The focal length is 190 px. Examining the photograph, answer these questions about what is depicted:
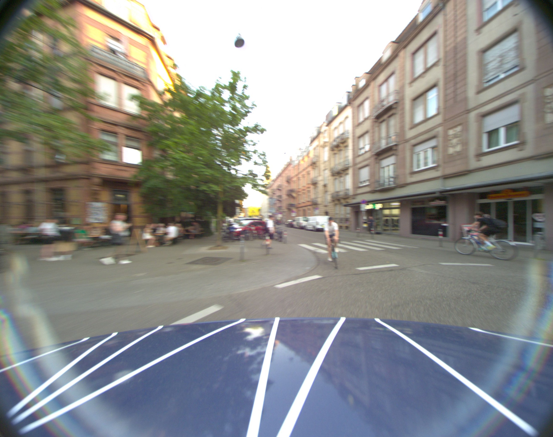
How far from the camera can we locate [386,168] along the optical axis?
17983 mm

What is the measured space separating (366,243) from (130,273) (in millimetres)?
12946

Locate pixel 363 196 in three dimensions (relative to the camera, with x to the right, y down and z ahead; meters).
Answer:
(9.31, -2.63, 21.00)

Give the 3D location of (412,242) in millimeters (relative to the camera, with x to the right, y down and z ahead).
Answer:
(9017, 1468, 13000)

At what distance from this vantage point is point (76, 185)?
12758 mm

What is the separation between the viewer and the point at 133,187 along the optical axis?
47.5 feet

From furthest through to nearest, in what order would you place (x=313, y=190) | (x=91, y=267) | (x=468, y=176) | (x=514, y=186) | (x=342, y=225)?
(x=313, y=190)
(x=342, y=225)
(x=468, y=176)
(x=514, y=186)
(x=91, y=267)

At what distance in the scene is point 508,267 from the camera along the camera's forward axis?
6653mm

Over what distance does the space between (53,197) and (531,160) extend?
27.8 meters

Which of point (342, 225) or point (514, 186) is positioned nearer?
point (514, 186)

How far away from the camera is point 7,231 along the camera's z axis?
9.57m

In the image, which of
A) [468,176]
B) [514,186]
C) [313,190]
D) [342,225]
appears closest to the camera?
[514,186]

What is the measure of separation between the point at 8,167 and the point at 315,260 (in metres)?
22.9

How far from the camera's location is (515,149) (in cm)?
935

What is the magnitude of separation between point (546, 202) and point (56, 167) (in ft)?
89.0

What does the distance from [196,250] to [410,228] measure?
1544cm

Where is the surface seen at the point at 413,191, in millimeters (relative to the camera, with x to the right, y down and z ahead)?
(10453, -2262, 14954)

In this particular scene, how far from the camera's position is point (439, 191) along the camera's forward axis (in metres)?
13.0

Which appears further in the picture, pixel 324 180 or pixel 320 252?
pixel 324 180

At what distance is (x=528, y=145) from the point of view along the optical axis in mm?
9014

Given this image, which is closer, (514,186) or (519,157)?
(514,186)

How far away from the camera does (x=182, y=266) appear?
7.05 meters

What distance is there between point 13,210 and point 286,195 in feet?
156
